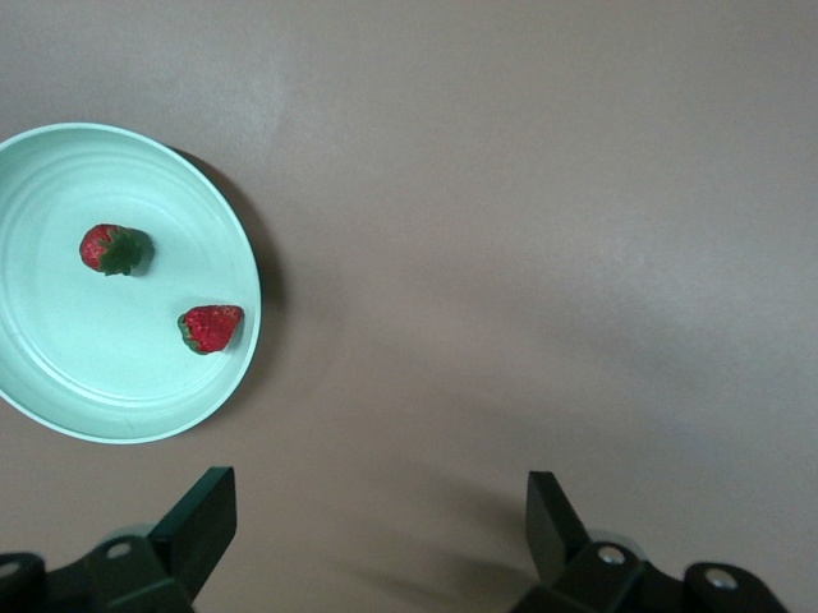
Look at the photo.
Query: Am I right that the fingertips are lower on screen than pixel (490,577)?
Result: no
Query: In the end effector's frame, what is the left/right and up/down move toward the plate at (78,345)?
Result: left: 214 millimetres and up: 25 millimetres
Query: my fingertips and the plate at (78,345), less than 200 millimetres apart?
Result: no
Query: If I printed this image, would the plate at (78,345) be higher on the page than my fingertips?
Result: yes
